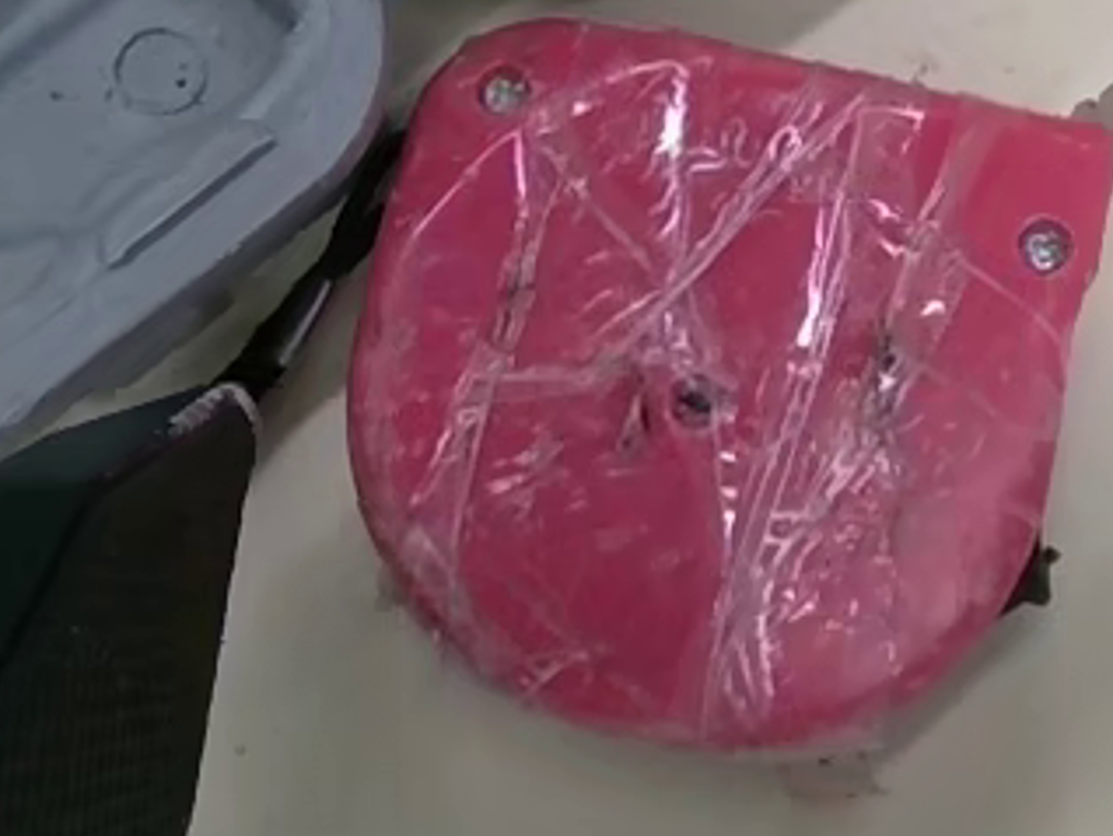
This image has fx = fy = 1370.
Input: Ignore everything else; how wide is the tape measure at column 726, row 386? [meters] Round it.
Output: 0.06
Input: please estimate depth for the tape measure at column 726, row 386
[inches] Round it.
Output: 4
